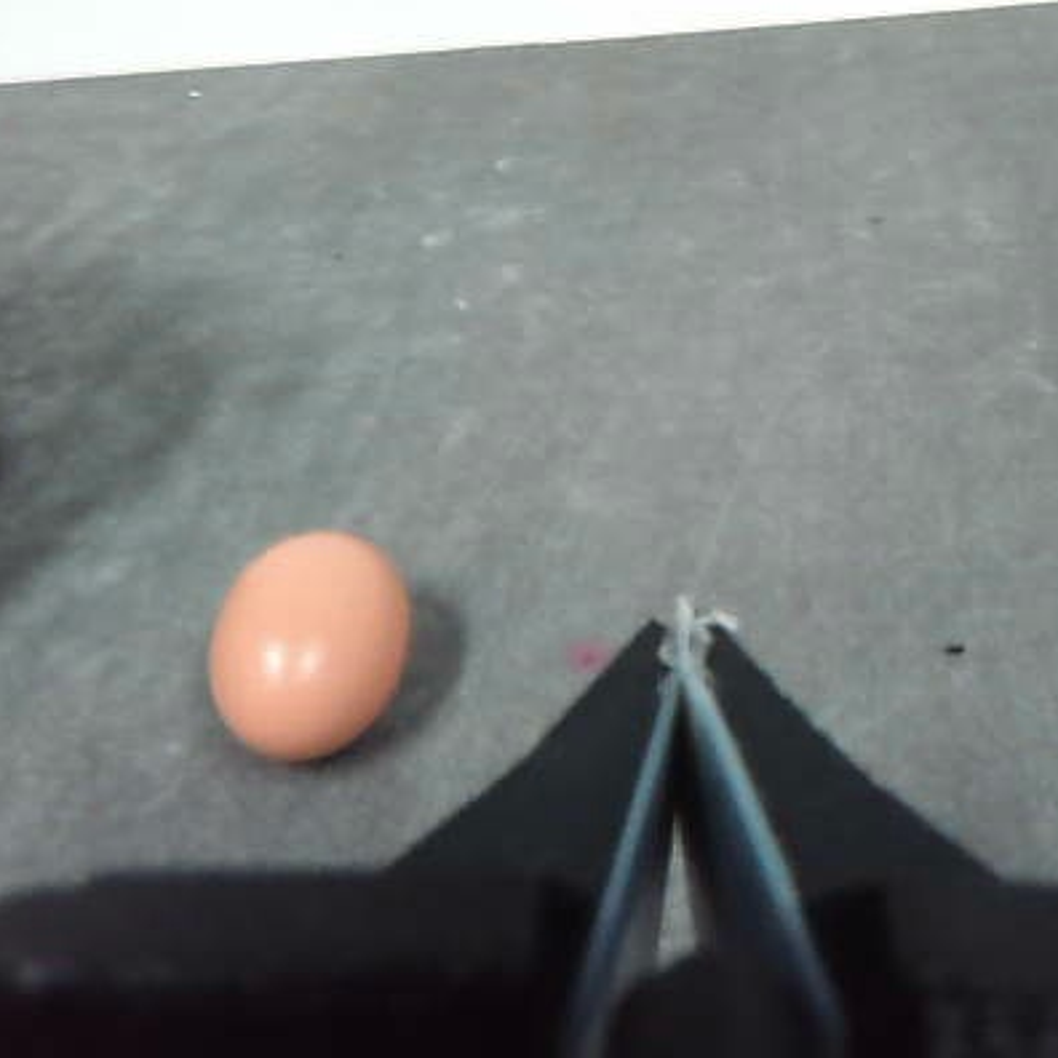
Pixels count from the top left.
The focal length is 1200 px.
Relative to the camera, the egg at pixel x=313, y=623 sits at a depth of 26.6 cm.
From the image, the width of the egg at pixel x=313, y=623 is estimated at 4.3 cm.
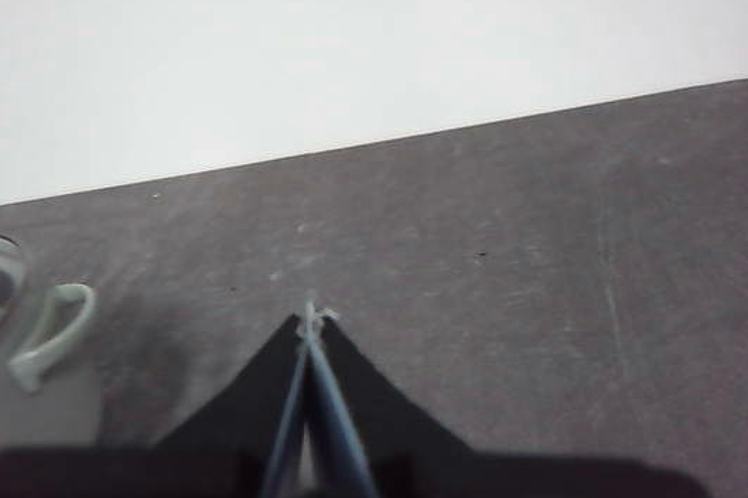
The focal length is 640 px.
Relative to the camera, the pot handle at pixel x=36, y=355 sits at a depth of 34.8 cm.
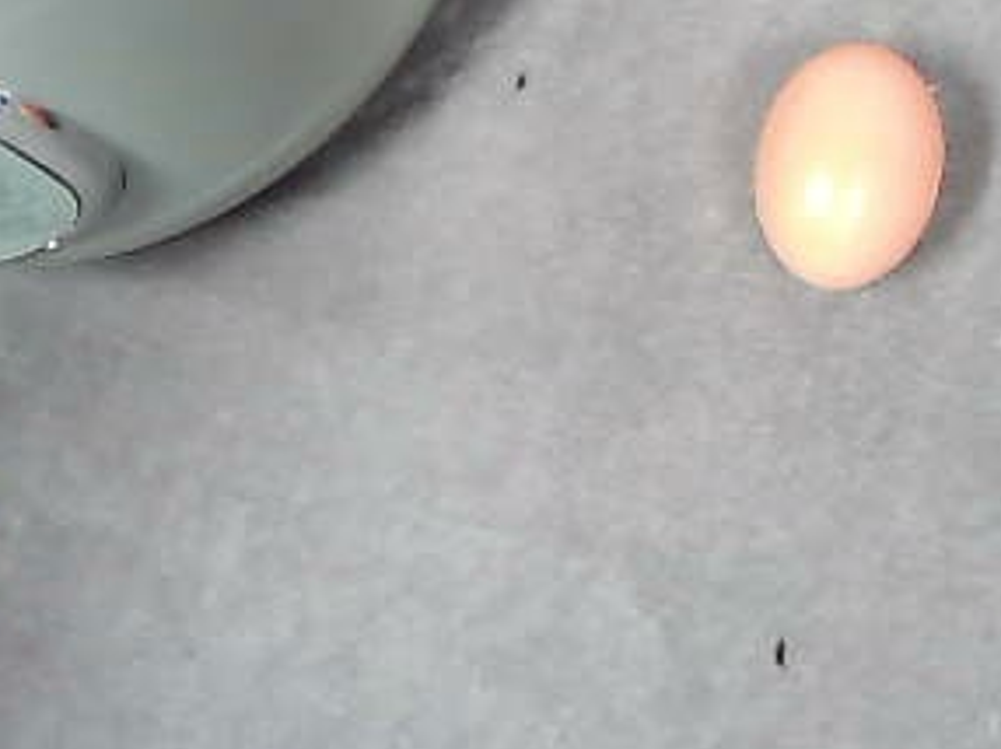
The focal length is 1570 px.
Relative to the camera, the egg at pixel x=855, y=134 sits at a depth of 35.6 cm.
